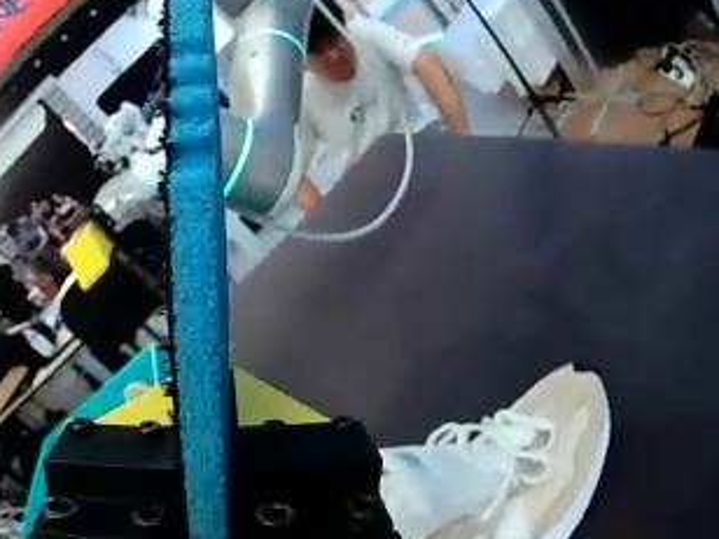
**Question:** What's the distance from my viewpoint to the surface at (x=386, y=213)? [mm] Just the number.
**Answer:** 875

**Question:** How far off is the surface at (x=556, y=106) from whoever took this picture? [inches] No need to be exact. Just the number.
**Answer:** 83

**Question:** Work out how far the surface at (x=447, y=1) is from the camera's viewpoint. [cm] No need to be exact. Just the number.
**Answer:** 254

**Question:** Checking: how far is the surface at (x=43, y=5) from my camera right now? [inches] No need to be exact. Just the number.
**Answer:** 179

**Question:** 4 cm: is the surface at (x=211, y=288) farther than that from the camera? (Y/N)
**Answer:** Y.

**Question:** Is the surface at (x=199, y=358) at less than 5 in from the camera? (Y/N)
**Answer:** Y.

